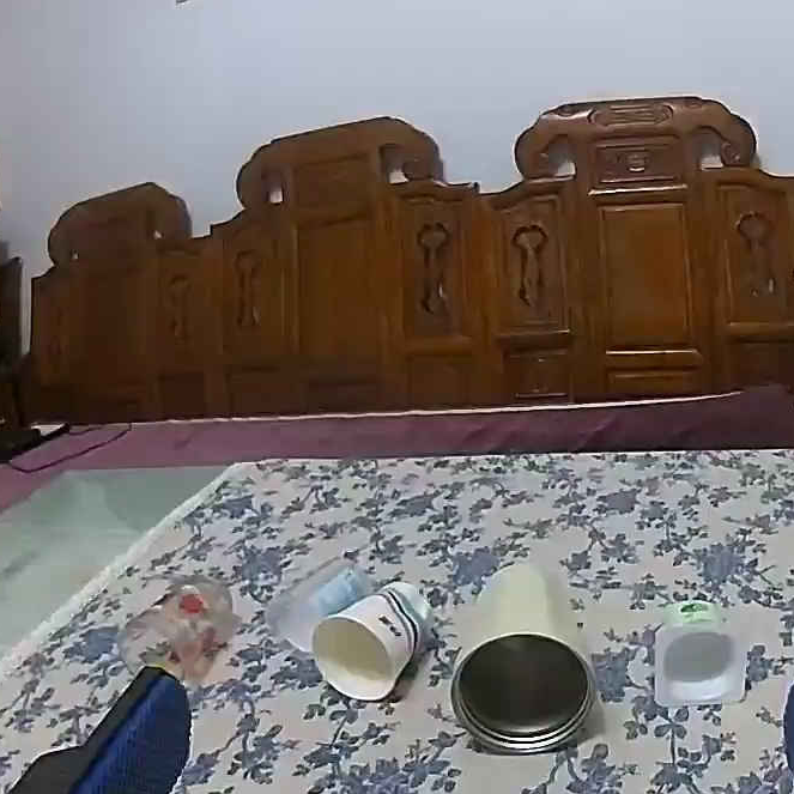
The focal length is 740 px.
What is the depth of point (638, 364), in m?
1.54
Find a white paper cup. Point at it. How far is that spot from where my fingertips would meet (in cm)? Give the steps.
Where the fingertips would meet: pixel (494, 675), depth: about 12.9 cm
White paper cup: pixel (361, 650), depth: about 52.0 cm
Ahead = object depth - fingertip depth = 52.0 - 12.9 = 39.1 cm
Right of the fingertips: about -9.3 cm
Down from the fingertips: about 9.3 cm
Straight-line distance = sqrt(ahead^2 + right^2 + down^2) = sqrt(39.1^2 + (-9.3)^2 + 9.3^2) = 41.3 cm
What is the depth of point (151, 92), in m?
1.68
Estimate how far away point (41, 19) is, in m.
1.65
